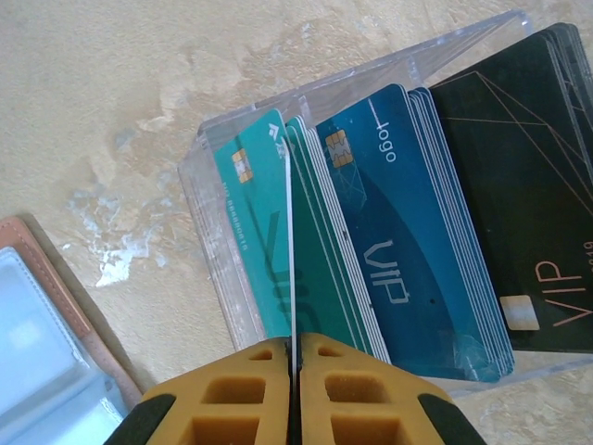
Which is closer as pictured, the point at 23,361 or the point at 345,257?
the point at 345,257

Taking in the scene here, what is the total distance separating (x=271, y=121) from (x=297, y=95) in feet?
0.04

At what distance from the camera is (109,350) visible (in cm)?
15.4

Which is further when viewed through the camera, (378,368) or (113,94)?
(113,94)

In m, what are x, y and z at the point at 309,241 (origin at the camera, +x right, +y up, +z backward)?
(0.005, -0.006, -0.110)

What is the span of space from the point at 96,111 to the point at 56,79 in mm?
22

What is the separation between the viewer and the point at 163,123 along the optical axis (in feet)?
0.52

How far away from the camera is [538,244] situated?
0.333 ft

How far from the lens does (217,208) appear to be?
158 millimetres

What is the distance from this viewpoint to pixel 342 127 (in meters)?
0.12

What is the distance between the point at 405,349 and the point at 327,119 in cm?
7.8

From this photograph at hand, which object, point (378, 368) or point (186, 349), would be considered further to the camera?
point (186, 349)

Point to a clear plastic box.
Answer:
[371, 75]

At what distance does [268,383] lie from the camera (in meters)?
0.07

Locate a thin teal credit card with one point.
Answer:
[286, 231]

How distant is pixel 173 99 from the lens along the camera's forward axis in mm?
158

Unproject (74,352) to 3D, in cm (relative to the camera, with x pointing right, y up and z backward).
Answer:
(-8.9, -5.4, -14.7)

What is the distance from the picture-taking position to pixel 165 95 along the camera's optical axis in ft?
0.52
